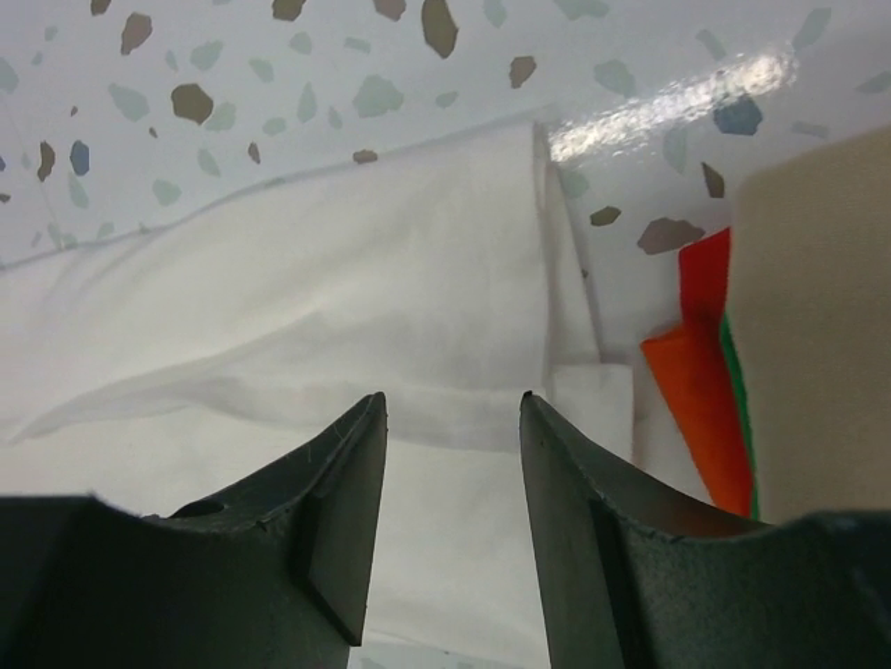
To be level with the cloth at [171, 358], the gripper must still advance 83 millimetres.
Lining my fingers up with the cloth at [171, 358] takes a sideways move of 139 millimetres left.
